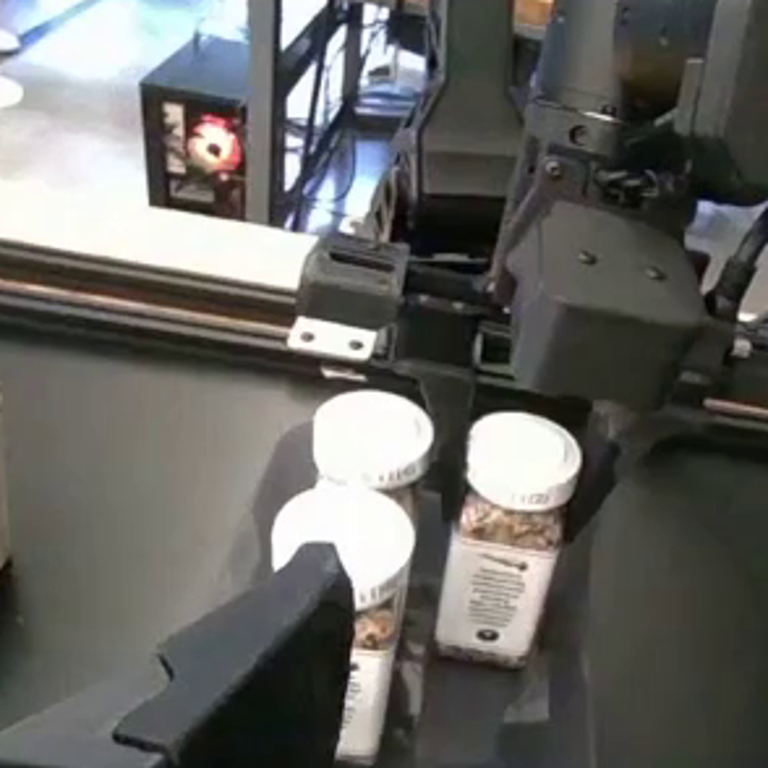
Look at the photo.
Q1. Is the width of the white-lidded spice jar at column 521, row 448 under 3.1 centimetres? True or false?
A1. false

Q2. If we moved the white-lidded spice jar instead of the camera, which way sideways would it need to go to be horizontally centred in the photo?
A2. left

